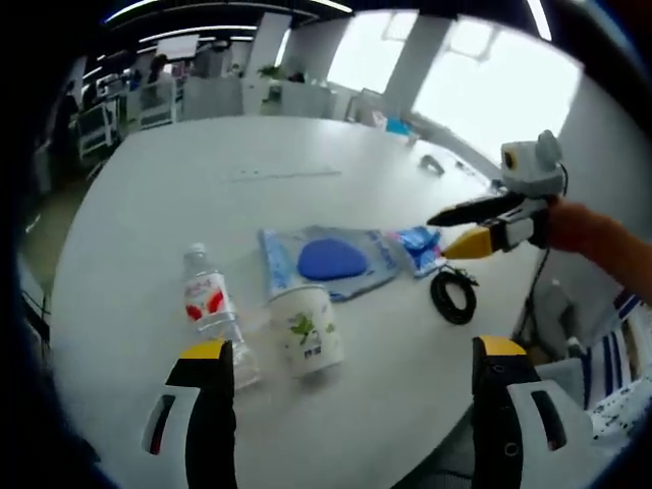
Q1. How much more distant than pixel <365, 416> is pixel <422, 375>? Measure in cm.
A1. 5.3 cm.

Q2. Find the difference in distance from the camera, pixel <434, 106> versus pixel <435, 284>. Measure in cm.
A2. 171.3 cm.

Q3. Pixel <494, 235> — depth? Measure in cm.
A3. 16.4 cm.

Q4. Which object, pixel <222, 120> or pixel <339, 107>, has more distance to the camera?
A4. Pixel <339, 107>.

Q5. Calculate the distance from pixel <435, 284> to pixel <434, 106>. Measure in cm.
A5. 268.0 cm.

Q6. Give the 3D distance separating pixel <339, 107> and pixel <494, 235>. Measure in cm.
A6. 387.5 cm.

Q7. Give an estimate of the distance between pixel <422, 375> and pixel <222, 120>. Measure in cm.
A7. 102.1 cm.

